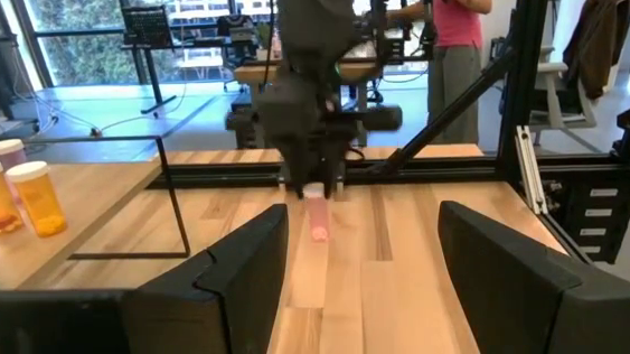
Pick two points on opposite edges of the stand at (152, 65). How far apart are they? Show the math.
Actual size ≈ 105.3 cm
Edges: (141, 7), (161, 105)
Size in pixels = √((161 - 141)² + (105 - 7)²) = 100 px
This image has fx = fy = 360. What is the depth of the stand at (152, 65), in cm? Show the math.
Depth = focal length × actual size / size in pixels = 360 × 105.3 / 100 = 379.1 cm
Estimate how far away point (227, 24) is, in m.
3.755
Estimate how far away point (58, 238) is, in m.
0.310
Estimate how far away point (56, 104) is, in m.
4.120
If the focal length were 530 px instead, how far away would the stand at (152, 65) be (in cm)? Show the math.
Depth = focal length × actual size / size in pixels = 530 × 105.3 / 100 = 558.1 cm
